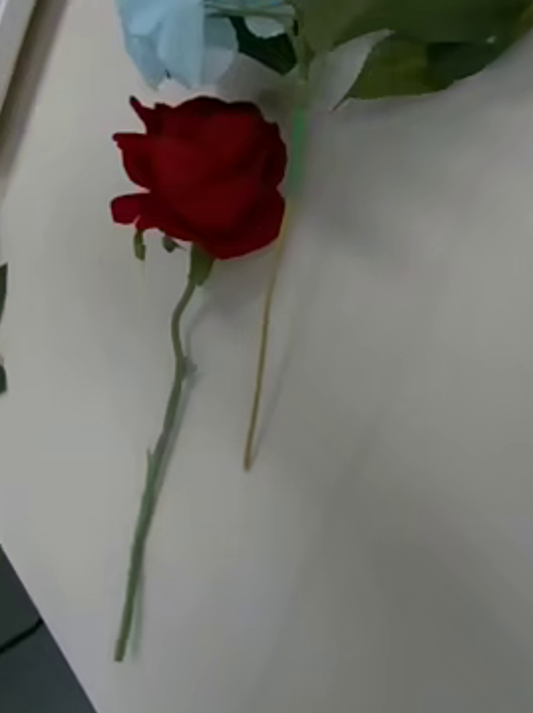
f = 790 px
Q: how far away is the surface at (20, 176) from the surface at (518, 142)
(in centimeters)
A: 42.2
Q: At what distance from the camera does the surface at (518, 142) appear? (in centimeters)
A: 29.6
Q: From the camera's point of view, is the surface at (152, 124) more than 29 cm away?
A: yes
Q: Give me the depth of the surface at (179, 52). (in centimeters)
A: 29.2
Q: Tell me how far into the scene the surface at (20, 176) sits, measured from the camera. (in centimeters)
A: 59.7
